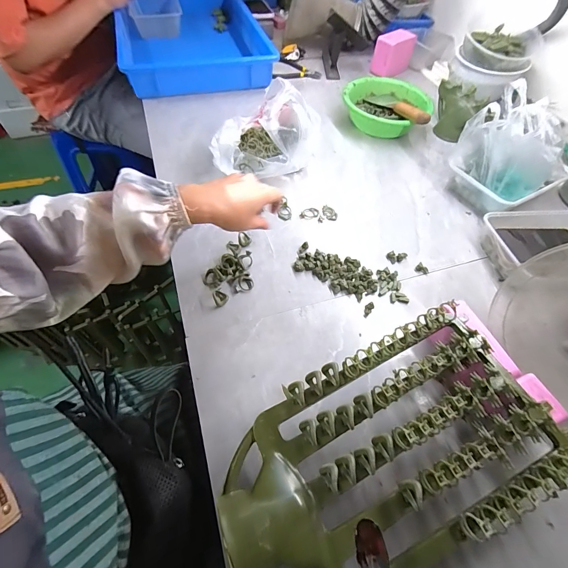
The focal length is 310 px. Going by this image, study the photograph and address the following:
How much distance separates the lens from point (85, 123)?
1.010 meters

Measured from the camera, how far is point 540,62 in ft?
2.412

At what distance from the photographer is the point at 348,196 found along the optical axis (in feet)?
2.016

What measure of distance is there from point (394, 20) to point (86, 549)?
51.26 inches

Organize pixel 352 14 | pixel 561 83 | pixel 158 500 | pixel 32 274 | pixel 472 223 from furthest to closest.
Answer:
pixel 352 14 → pixel 561 83 → pixel 472 223 → pixel 158 500 → pixel 32 274

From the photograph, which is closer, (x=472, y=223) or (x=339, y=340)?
(x=339, y=340)

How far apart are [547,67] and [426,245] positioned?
0.590 m

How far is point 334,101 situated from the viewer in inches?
32.64

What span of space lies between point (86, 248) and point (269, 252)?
0.273 m

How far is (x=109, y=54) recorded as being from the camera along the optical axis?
930mm

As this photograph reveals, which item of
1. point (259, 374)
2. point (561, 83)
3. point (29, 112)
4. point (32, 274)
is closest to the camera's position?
point (32, 274)

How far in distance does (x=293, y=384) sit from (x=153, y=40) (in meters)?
1.122

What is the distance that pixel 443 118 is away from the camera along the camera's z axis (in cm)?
74.4

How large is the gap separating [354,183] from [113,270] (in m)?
0.481

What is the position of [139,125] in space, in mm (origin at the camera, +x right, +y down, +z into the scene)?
(-475, -519, 1033)

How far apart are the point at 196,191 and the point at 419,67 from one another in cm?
95.5

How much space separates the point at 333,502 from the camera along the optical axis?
343 millimetres

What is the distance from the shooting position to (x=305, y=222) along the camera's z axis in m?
0.574

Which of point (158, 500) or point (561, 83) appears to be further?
point (561, 83)

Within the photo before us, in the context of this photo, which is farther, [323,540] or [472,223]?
[472,223]

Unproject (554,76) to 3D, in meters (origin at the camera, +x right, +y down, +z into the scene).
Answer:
(0.631, -0.484, 0.733)

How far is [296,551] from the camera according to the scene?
267 mm

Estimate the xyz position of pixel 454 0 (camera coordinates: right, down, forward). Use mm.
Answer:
(522, -866, 960)
